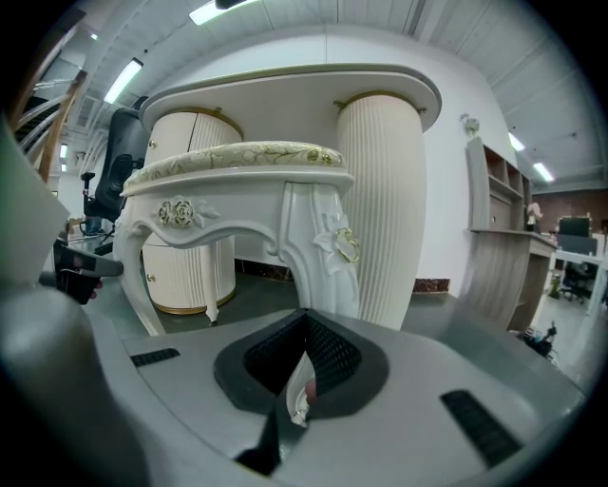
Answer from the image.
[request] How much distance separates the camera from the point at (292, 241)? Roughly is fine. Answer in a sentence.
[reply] The distance from the camera to the point at (292, 241) is 121 mm.
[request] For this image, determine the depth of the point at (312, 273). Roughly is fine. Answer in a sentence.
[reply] The scene depth at the point at (312, 273) is 118 mm.
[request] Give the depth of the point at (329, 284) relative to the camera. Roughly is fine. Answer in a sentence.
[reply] From the look of it, the point at (329, 284) is 117 mm from the camera.
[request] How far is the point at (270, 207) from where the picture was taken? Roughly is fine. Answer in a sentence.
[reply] The point at (270, 207) appears at a camera distance of 122 mm.
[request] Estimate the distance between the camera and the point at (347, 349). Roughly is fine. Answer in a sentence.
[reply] The range from the camera to the point at (347, 349) is 65 mm.
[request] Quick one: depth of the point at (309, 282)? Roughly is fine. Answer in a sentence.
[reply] The estimated depth of the point at (309, 282) from the camera is 119 mm.
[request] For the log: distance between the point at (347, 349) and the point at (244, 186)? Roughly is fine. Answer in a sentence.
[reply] The point at (244, 186) lies at a distance from the point at (347, 349) of about 143 mm.
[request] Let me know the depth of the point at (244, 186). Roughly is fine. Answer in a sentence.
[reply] The camera's distance to the point at (244, 186) comes out to 119 mm.
